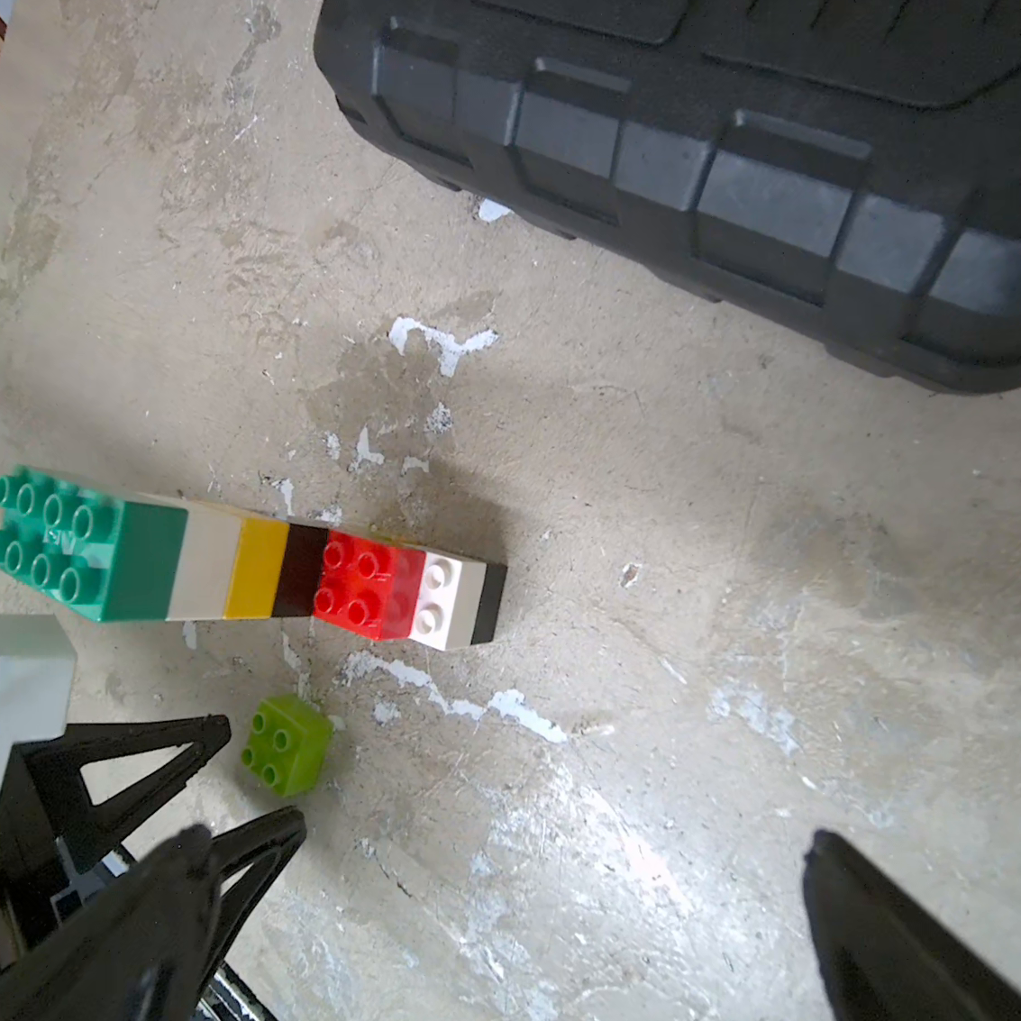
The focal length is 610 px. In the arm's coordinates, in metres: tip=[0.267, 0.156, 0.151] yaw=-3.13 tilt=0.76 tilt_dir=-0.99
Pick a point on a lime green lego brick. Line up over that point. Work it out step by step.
Lime green lego brick: pixel (287, 733)
Where the gripper would land: (677, 730)
Gap right in the image ≈ -0.169 m
Gap up in the image ≈ -0.012 m
Image right, in the arm's axes = (cos(yaw), sin(yaw)) = (cos(-3.13), sin(-3.13)) = (-1.000, -0.012)
Image up, in the arm's axes = (-sin(yaw), cos(yaw)) = (0.012, -1.000)
Move = gap right × image right + gap up × image up = -0.169 × (-1.000, -0.012) + (-0.012) × (0.012, -1.000) = (0.169, 0.014) m
New position = tip + move = (0.267, 0.156) + (0.169, 0.014) = (0.436, 0.170) m
Length of the move = √(0.169² + 0.014²) = 0.170 m
Already lined up (within 0.02 m)? 0.170 ≥ 0.02, so no
